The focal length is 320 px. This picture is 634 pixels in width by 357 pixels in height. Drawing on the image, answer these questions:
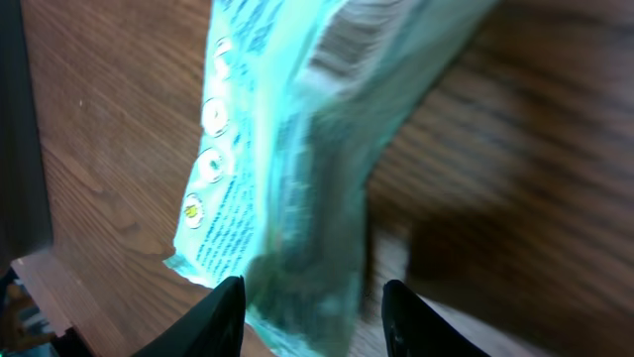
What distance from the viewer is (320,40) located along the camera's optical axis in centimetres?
6.8

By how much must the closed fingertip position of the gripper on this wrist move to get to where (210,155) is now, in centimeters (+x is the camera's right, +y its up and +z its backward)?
(-3.5, 4.2, -1.6)

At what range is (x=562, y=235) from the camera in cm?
7.7

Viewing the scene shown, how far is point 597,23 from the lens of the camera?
6.6 cm

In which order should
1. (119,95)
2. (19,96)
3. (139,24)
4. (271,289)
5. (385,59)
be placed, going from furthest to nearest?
(19,96)
(119,95)
(139,24)
(271,289)
(385,59)

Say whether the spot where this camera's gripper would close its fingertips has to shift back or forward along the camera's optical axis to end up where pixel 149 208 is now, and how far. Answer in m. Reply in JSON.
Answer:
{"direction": "forward", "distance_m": 0.089}

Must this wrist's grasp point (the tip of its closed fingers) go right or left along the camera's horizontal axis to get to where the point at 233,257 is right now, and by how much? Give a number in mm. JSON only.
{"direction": "left", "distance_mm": 26}

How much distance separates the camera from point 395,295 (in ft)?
0.27

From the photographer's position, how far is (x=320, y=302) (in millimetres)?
94

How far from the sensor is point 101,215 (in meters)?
0.22

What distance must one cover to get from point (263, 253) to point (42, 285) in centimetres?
39.8

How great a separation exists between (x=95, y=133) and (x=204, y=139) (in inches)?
5.29

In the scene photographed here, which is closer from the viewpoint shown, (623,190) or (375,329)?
(623,190)

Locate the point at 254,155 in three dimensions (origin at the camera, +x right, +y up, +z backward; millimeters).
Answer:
(-17, 6, -91)

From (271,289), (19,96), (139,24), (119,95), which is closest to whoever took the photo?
(271,289)

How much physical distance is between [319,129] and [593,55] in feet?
0.20

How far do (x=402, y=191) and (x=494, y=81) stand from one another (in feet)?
0.12

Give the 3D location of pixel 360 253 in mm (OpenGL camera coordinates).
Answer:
(15, -24, -103)

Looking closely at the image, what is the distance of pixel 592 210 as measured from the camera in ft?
0.24

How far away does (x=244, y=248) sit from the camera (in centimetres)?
10.2

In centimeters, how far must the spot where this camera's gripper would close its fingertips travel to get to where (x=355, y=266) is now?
1.6

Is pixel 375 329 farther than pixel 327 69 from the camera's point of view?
Yes

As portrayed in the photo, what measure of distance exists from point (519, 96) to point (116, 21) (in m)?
0.18

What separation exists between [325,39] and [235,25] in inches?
1.40

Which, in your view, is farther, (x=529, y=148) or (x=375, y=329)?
(x=375, y=329)

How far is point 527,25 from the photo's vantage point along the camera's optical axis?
7.2 cm

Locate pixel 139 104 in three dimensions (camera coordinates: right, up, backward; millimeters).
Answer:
(-91, 38, -166)
